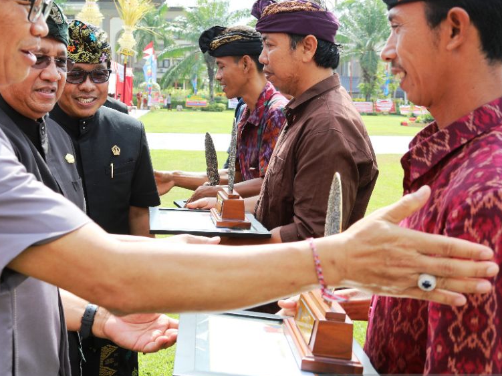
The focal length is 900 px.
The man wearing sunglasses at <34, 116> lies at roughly 192 cm from the camera.
